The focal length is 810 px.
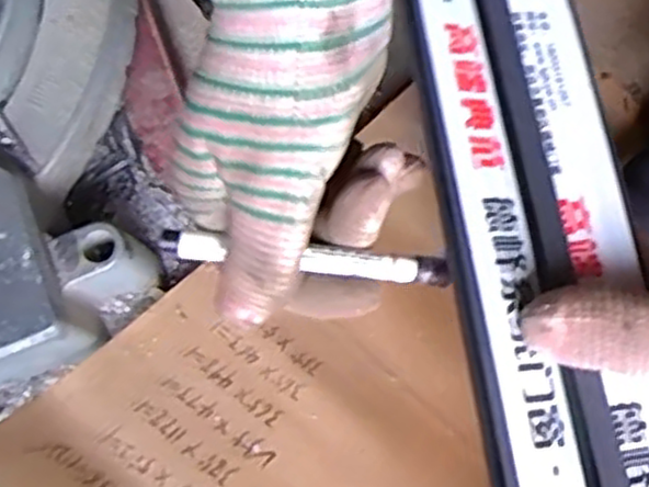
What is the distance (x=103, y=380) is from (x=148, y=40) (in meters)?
0.208

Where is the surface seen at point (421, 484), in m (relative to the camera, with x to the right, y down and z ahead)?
(0.047, 0.115, 0.388)

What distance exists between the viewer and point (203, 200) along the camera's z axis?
0.293 m

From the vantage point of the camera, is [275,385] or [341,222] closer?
[341,222]

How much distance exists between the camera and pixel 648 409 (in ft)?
0.886

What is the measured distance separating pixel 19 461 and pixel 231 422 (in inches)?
3.73

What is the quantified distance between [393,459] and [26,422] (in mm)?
170

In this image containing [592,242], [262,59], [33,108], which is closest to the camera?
[262,59]

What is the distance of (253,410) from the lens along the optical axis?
1.292 feet

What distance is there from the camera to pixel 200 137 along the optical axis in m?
0.274

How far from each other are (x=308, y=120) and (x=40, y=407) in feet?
0.665

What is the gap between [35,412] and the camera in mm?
371

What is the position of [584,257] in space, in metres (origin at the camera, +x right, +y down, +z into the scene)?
(0.093, 0.005, 0.286)

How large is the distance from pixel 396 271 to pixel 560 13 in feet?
0.396

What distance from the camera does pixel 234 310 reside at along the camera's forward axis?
0.959ft

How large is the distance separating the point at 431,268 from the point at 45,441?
19.2cm

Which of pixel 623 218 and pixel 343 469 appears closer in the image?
pixel 623 218

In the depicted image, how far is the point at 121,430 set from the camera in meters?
0.379

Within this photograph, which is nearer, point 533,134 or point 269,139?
point 269,139

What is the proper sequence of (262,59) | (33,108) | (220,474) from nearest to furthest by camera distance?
1. (262,59)
2. (220,474)
3. (33,108)

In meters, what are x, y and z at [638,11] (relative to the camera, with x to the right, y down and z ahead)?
(0.199, -0.147, 0.507)

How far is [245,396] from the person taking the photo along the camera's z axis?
1.302ft

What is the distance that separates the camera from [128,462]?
1.223 feet
